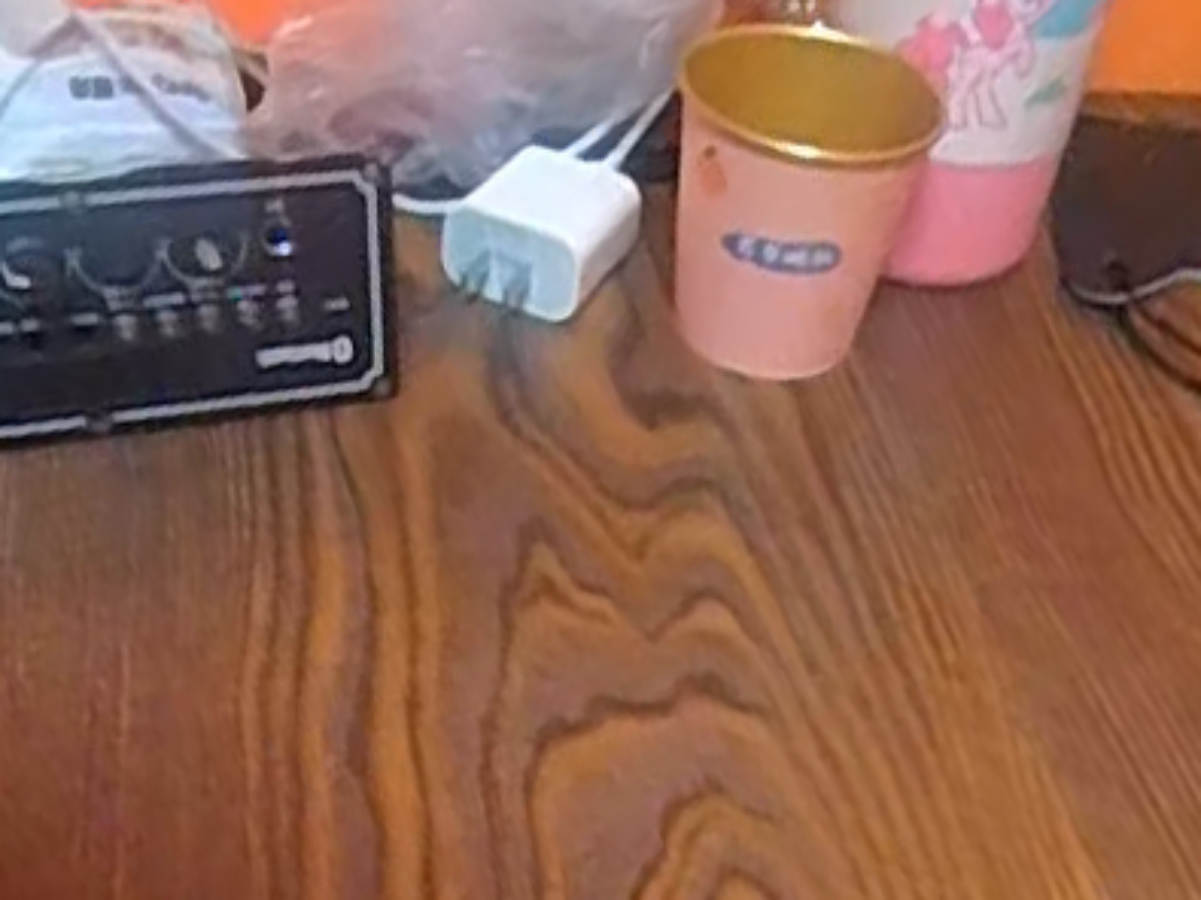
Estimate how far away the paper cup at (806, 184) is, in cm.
47.5
